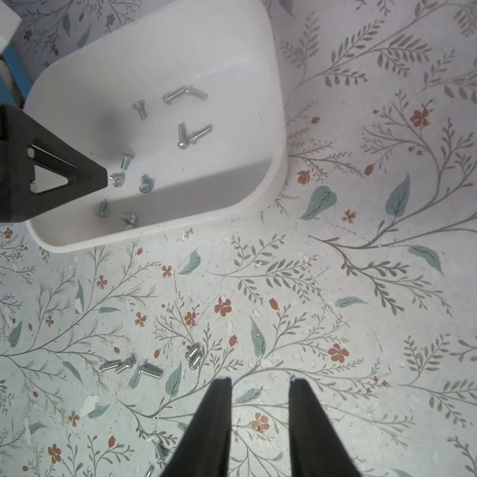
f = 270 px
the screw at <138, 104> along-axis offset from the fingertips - 260 mm
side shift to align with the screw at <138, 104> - 132 mm left
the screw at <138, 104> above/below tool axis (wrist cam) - 77 mm up
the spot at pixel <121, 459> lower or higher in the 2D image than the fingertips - lower
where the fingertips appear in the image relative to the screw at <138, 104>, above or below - below
